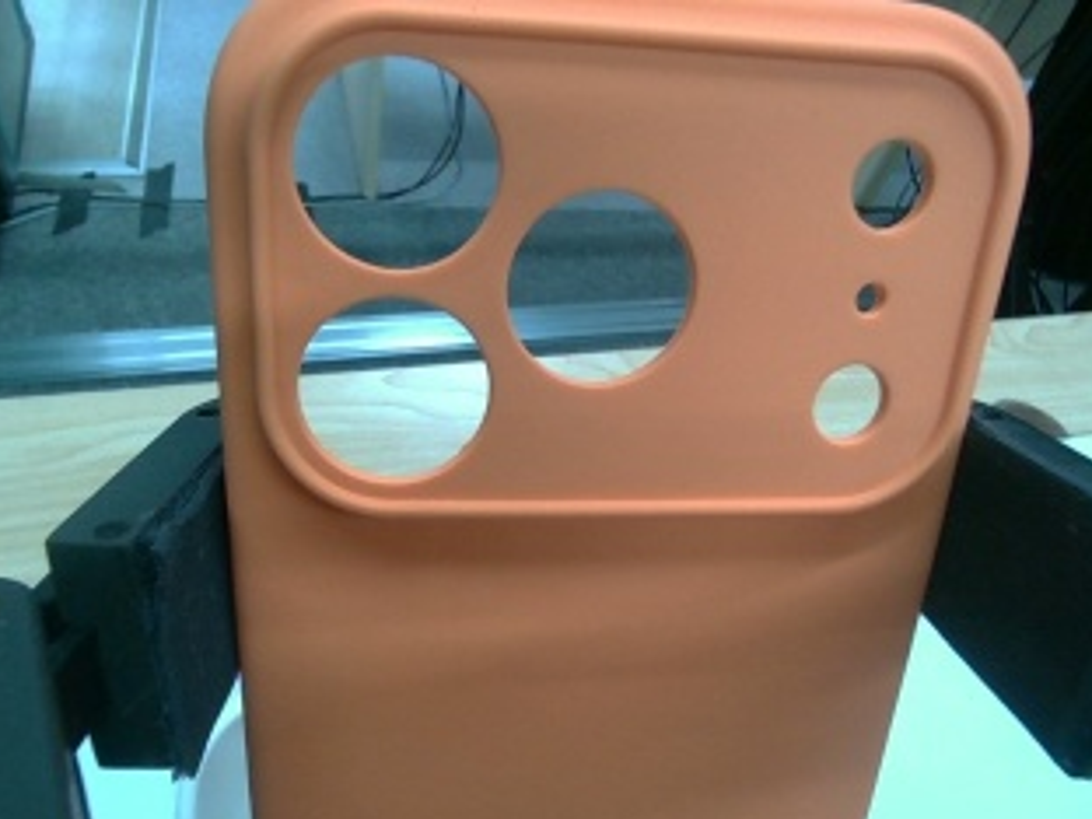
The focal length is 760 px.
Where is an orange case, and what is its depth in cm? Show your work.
Pixel: (579, 631)
Edge pixels: (225, 420), (960, 420)
Size in the image = 960 - 225 = 735 px
True size ≈ 7.5 cm
Distance from the camera = focal length × true size / size in the image = 760 × 7.5 / 735 = 7.8 cm
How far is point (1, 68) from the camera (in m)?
1.298
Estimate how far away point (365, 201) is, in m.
1.529
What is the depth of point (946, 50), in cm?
6.7
